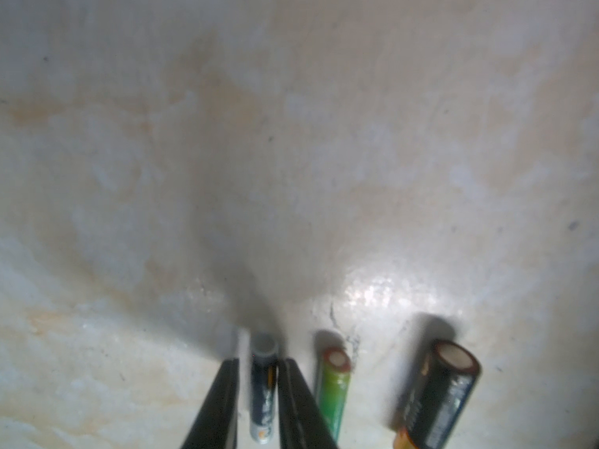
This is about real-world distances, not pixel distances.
### Let me check the distance from the point at (x=172, y=126) to the point at (x=16, y=217).
0.062 m.

### I'd like the distance from the camera to the point at (x=172, y=126).
0.068 m.

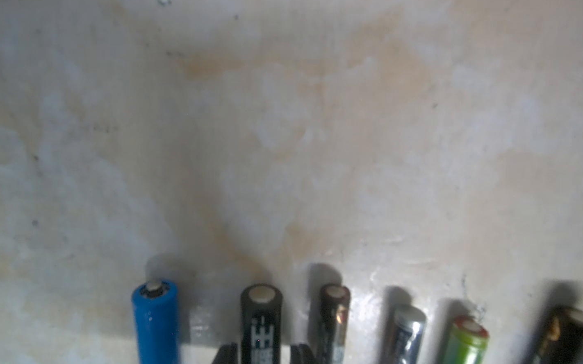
### Let me check the distance from the point at (x=218, y=340) to the point at (x=149, y=283).
0.033 m.

### I'd like the distance from the camera to the point at (x=414, y=267).
0.096 m.

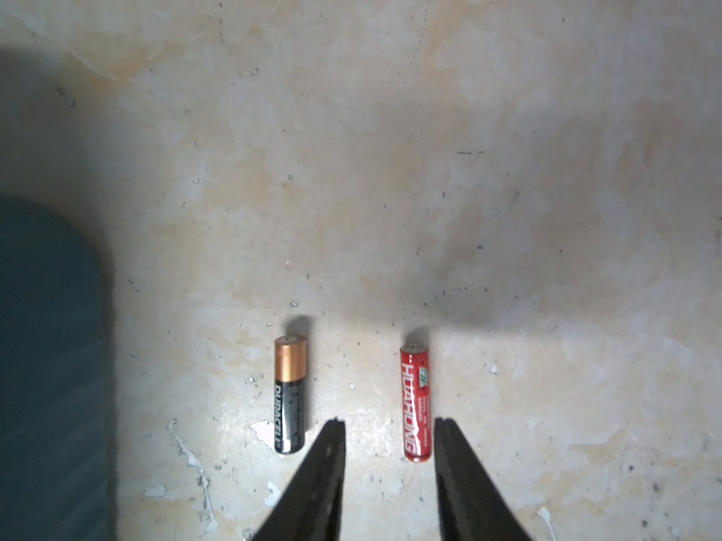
### Let me check the distance from the point at (x=404, y=521) to the point at (x=14, y=254).
0.188 m.

### I'd like the distance from the camera to the point at (x=404, y=521).
0.152 m.

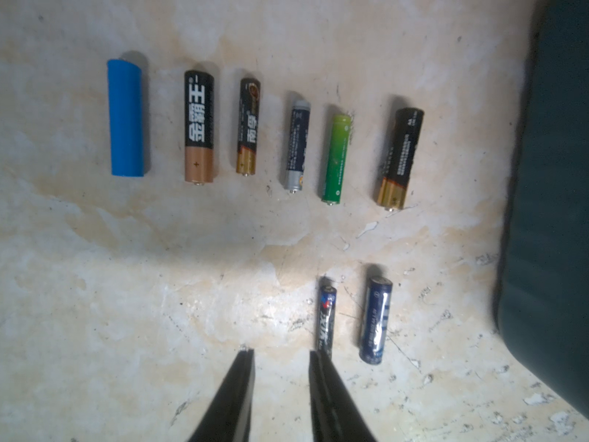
### Let me check the distance from the point at (x=16, y=22) to the point at (x=48, y=248).
0.103 m.

### I'd like the distance from the camera to the point at (x=313, y=47).
0.128 m.

